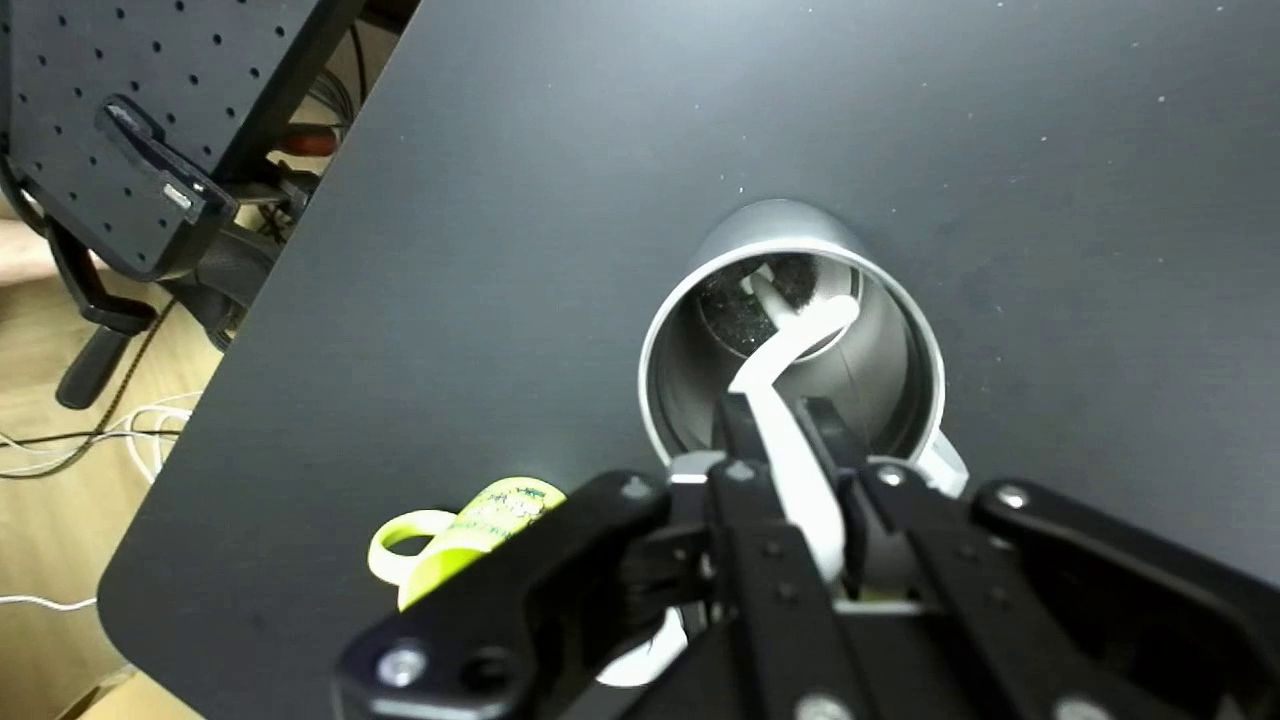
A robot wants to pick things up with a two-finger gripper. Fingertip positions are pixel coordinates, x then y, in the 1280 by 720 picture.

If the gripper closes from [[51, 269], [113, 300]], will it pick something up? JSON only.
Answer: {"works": false, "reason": "finger_hits_object"}

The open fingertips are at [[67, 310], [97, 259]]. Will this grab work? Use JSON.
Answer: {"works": true}

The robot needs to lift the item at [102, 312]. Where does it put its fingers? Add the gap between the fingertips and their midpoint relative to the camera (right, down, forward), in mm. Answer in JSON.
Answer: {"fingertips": [[59, 252], [130, 341]], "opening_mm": 74, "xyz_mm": [-375, -45, 502]}

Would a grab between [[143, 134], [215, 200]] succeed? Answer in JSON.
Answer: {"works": false, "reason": "too_narrow"}

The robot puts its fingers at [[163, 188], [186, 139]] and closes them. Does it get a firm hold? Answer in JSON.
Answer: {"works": true}

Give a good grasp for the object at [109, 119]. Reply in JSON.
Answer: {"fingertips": [[162, 206], [197, 126]]}

